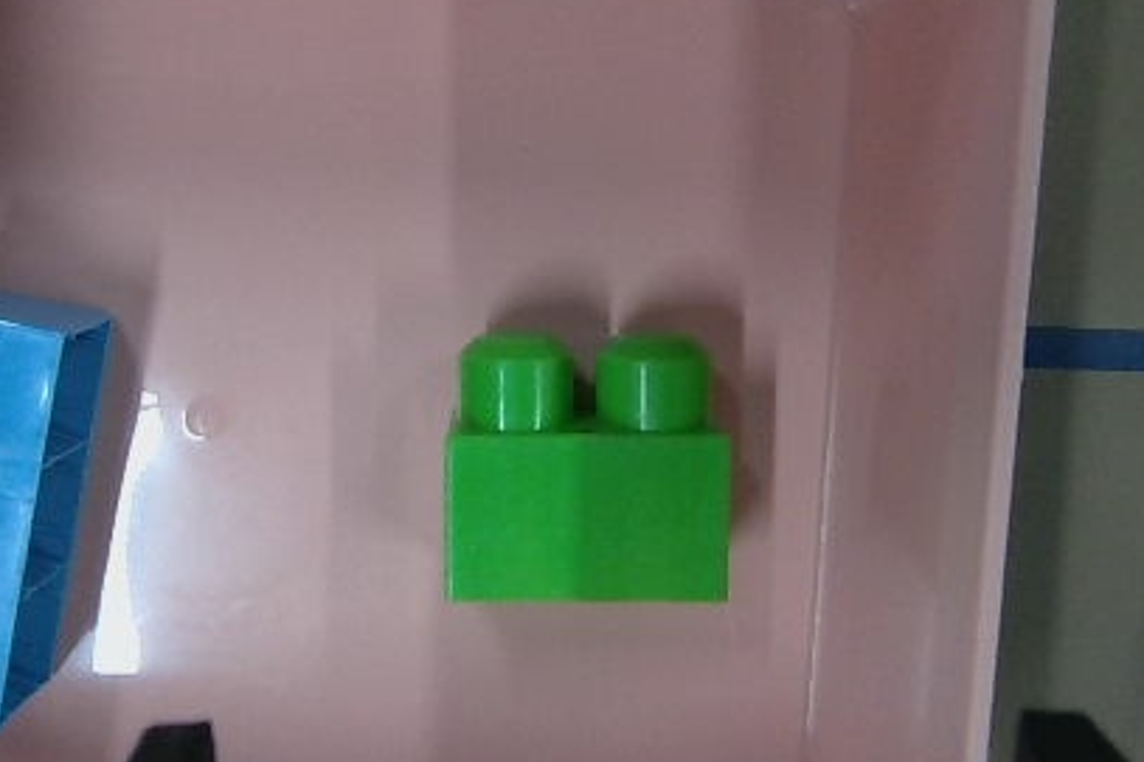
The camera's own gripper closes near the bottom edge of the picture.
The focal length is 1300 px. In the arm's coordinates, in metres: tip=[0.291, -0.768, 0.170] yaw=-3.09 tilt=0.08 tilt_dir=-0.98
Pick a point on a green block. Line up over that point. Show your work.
Green block: pixel (602, 507)
Going straight down, the gripper lands at: (594, 527)
Error right in the picture ≈ 0.002 m
Error up in the picture ≈ 0.004 m
Picture right, in the arm's axes = (cos(yaw), sin(yaw)) = (cos(-3.09), sin(-3.09)) = (-0.999, -0.052)
Picture up, in the arm's axes = (-sin(yaw), cos(yaw)) = (0.052, -0.999)
Move = error right × picture right + error up × picture up = 0.002 × (-0.999, -0.052) + 0.004 × (0.052, -0.999) = (-0.002, -0.004) m
Target = tip + move = (0.291, -0.768) + (-0.002, -0.004) = (0.289, -0.772) m
Length of the move = √((-0.002)² + (-0.004)²) = 0.004 m
Lined up before the move (within 0.02 m)? 0.004 < 0.02, so yes
